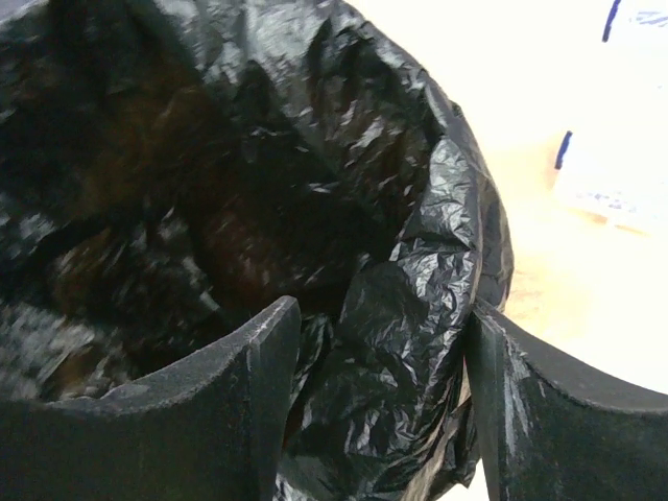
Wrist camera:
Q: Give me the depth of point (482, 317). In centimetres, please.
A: Approximately 11.6 cm.
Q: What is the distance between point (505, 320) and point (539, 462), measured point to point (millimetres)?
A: Approximately 46 mm.
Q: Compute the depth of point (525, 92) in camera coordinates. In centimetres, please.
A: Approximately 40.4 cm.
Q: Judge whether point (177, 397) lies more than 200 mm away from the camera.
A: Nope.
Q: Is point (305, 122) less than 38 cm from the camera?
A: Yep.
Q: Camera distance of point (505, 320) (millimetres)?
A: Approximately 113 mm.
